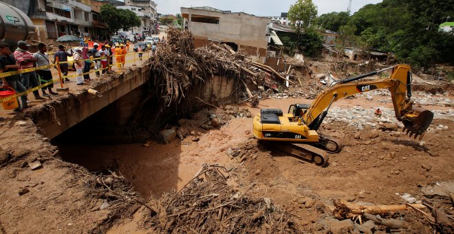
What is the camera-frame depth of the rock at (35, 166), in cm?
455.9
